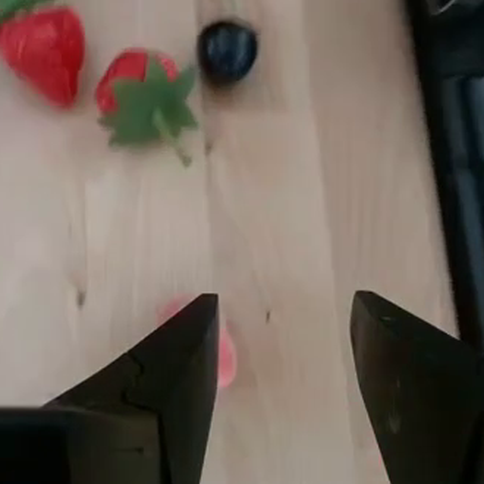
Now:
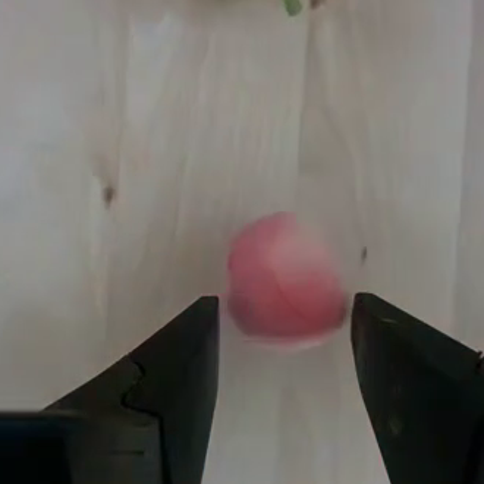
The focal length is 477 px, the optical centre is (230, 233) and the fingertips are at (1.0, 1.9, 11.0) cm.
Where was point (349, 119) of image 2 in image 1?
[244, 224]
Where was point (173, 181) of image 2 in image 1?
[126, 282]
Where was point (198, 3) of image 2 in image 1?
[127, 165]
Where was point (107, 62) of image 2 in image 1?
[72, 208]
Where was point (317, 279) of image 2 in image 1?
[232, 336]
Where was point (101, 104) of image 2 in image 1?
[70, 237]
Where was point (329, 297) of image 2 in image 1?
[238, 348]
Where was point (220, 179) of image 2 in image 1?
[159, 277]
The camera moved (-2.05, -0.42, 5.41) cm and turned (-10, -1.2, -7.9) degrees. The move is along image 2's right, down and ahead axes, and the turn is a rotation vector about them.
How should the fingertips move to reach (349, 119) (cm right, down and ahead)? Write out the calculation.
Match in image 1: (244, 224)
Lens distortion: small
With the camera's turn undone = (244, 224) rotated by (10, 1.2, 7.9) degrees = (261, 143)
Parallax in x = 261 - 349 = -88 px
Pixels from centre = 261 - 230 = 31 px
Depth = (focal length · move right - pixels from centre · move ahead) / parallax = (477 · (-2.05) - 31 · 5.41) / (-88) = (-977.85 - 167.71) / (-88) = -1145.56 / (-88) = 13.0 cm
Right of the camera = (x - centre x) · depth / focal length = (349 - 230) · 13.0 / 477 = 3.2 cm
Down from the camera = (y - centre y) · depth / focal length = (119 - 233) · 13.0 / 477 = -3.1 cm
Offset = (right, down, depth) - fingertips = (3.2, -3.1, 13.0) - (1.0, 1.9, 11.0) = (2.2, -5.0, 2.0) cm
Would closing now pinch that exact spot? no
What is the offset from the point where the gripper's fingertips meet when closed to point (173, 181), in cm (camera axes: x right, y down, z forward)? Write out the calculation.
Match in image 1: (126, 282)
Lens distortion: small
With the camera's turn undone = (126, 282) rotated by (10, 1.2, 7.9) degrees = (136, 185)
Parallax in x = 136 - 173 = -37 px
Pixels from centre = 136 - 230 = -94 px
Depth = (focal length · move right - pixels from centre · move ahead) / parallax = (477 · (-2.05) - (-94) · 5.41) / (-37) = (-977.85 - (-508.54)) / (-37) = -469.31 / (-37) = 12.7 cm
Right of the camera = (x - centre x) · depth / focal length = (173 - 230) · 12.7 / 477 = -1.5 cm
Down from the camera = (y - centre y) · depth / focal length = (181 - 233) · 12.7 / 477 = -1.4 cm
Offset = (right, down, depth) - fingertips = (-1.5, -1.4, 12.7) - (1.0, 1.9, 11.0) = (-2.5, -3.3, 1.7) cm
Would closing now pinch that exact spot? no
